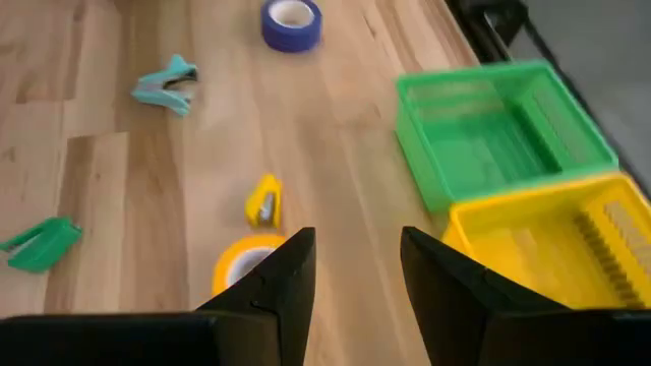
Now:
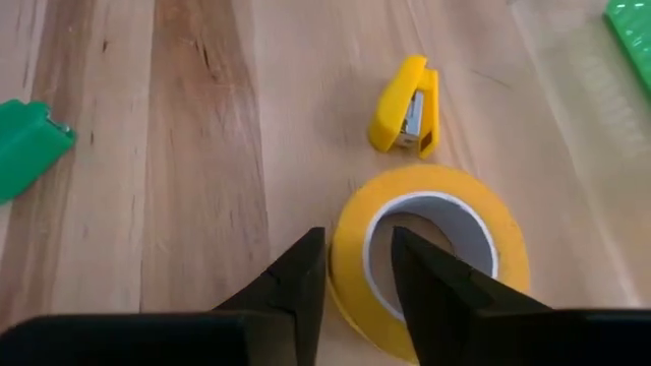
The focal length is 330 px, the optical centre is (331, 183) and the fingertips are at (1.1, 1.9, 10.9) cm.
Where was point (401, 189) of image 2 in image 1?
[249, 249]
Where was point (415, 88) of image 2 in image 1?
[266, 192]
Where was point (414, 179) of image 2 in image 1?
[256, 243]
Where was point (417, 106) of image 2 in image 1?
[268, 201]
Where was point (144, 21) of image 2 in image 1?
[121, 160]
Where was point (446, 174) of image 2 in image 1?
[271, 238]
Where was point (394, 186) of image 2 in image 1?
[245, 248]
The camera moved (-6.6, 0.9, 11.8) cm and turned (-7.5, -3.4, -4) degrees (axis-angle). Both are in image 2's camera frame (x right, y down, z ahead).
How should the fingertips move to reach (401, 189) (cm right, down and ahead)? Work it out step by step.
Same point in image 1: (249, 249)
Lens distortion: small
Corrected for the turn = (249, 249) rotated by (7.5, 3.4, 4) degrees = (268, 199)
Parallax in x = 268 - 401 = -133 px
Pixels from centre = 268 - 331 = -63 px
Depth = (focal length * move right - pixels from centre * move ahead) / parallax = (330 * (-6.6) - (-63) * 11.8) / (-133) = (-2178 - (-743.4)) / (-133) = -1434.6 / (-133) = 10.8 cm
Right of the camera = (x - centre x) * depth / focal length = (401 - 331) * 10.8 / 330 = 2.3 cm
Down from the camera = (y - centre y) * depth / focal length = (189 - 183) * 10.8 / 330 = 0.2 cm
From the fingertips = (right, down, depth) - fingertips = (2.3, 0.2, 10.8) - (1.1, 1.9, 10.9) = (1.2, -1.7, -0.1) cm
Would the fingertips close on that exact spot? maybe
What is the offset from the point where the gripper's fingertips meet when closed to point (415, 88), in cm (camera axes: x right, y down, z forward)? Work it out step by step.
Same point in image 1: (266, 192)
Lens distortion: small
Corrected for the turn = (266, 192) rotated by (7.5, 3.4, 4) degrees = (287, 145)
Parallax in x = 287 - 415 = -128 px
Pixels from centre = 287 - 331 = -44 px
Depth = (focal length * move right - pixels from centre * move ahead) / parallax = (330 * (-6.6) - (-44) * 11.8) / (-128) = (-2178 - (-519.2)) / (-128) = -1658.8 / (-128) = 13.0 cm
Right of the camera = (x - centre x) * depth / focal length = (415 - 331) * 13.0 / 330 = 3.3 cm
Down from the camera = (y - centre y) * depth / focal length = (88 - 183) * 13.0 / 330 = -3.7 cm
From the fingertips = (right, down, depth) - fingertips = (3.3, -3.7, 13.0) - (1.1, 1.9, 10.9) = (2.2, -5.6, 2.1) cm
Would the fingertips close on that exact spot? no
